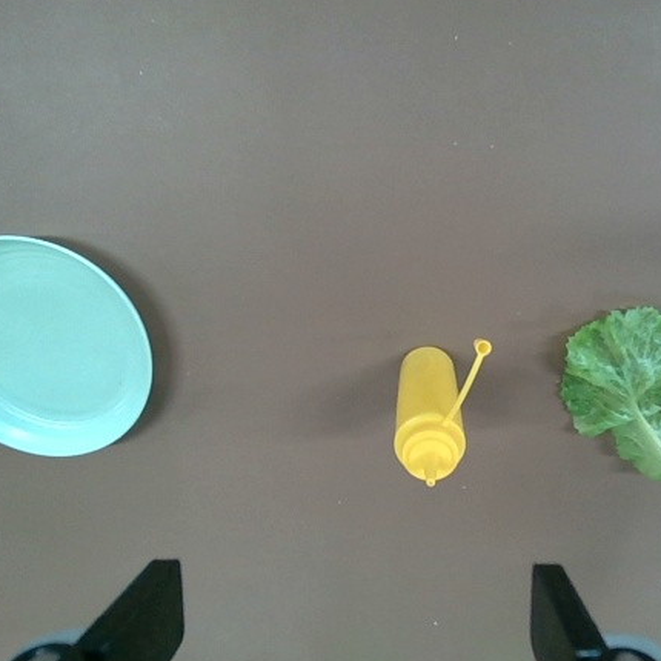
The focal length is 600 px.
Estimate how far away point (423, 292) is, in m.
0.501
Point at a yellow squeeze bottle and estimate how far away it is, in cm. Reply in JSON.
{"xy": [431, 438], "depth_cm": 38.2}
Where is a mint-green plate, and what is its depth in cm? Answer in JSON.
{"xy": [34, 349], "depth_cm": 52.0}
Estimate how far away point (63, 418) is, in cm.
54.3
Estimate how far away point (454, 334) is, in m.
0.514
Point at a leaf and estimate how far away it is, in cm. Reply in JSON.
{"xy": [629, 362], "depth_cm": 49.7}
